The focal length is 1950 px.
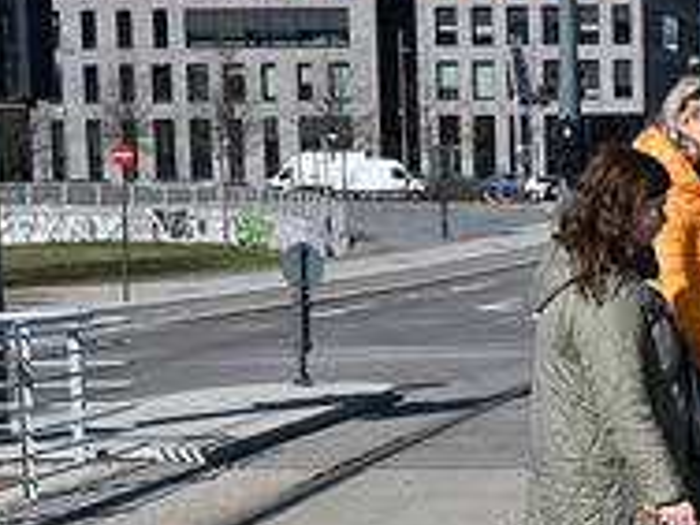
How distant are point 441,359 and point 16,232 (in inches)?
1940

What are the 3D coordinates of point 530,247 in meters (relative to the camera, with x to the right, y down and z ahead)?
(5.44, -0.45, 58.39)

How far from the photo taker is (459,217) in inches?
2789

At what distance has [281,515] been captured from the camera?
10.3 meters

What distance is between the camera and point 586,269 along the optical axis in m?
5.10

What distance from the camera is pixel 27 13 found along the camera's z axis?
11.4 metres

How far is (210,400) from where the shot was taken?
53.6 feet

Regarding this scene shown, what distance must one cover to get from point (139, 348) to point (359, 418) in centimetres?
1161

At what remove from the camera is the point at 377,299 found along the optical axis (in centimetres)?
3849

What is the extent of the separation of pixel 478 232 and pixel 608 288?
62.1 metres

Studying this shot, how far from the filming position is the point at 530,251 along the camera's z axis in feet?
186

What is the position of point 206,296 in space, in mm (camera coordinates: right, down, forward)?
(-3028, 726, 41682)

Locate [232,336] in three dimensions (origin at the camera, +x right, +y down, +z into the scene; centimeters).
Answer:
(-171, 110, 2864)

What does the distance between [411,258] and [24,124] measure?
42.6ft

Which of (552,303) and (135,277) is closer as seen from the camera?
(552,303)

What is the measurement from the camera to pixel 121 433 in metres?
14.0

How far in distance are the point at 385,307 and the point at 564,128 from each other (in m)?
16.1

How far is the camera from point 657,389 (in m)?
5.09

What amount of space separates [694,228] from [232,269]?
45.1m
